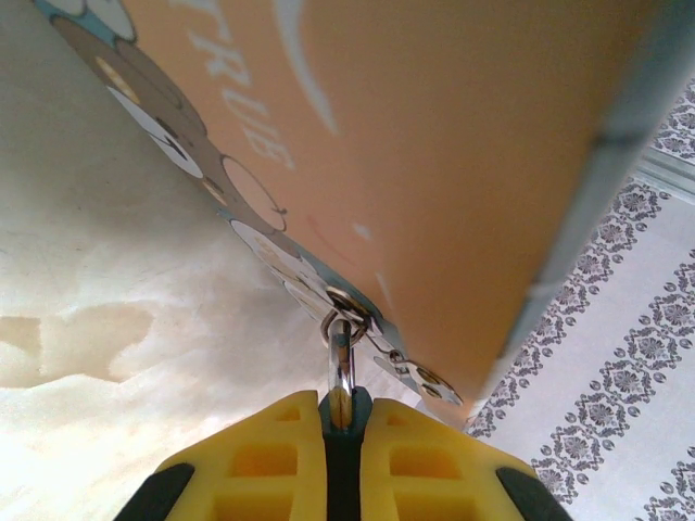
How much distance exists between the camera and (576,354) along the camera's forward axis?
63.7 cm

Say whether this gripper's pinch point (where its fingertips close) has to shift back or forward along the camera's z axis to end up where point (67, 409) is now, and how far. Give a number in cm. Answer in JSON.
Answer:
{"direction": "forward", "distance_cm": 2.2}

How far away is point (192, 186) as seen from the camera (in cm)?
10.5

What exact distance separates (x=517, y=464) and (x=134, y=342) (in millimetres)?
102

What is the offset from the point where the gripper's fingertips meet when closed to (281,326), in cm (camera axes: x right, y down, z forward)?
(-2.6, -0.8, 8.7)

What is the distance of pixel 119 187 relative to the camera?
9.1 centimetres

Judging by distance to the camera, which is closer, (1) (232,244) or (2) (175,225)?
(2) (175,225)

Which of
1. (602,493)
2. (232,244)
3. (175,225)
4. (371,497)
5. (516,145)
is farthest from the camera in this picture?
(602,493)

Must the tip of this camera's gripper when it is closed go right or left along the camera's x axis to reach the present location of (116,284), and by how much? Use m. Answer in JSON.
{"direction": "left", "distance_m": 0.056}

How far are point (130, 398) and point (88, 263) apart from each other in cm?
5.8

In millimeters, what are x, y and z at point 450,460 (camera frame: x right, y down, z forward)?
(18, 32, 68)

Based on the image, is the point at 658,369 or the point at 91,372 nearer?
the point at 91,372

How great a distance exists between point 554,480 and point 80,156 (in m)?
0.716

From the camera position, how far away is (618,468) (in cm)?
58.4

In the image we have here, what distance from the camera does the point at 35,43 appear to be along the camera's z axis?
6.7 centimetres

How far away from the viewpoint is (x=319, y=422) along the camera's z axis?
0.078 meters

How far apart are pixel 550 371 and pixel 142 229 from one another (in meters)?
0.676

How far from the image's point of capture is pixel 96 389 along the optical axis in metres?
0.120

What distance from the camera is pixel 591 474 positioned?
59.2cm

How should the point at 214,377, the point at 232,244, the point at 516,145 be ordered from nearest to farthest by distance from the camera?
1. the point at 516,145
2. the point at 232,244
3. the point at 214,377

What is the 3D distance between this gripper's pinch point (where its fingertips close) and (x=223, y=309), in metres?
0.067

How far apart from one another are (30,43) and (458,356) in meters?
0.084

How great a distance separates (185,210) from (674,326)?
72.1 centimetres

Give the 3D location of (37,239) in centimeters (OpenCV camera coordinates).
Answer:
(-6.0, -0.5, 8.4)

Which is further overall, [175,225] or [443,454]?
[175,225]

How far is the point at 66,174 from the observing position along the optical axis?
0.081 metres

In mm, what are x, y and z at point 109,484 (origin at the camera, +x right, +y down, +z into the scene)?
(-83, 79, 152)
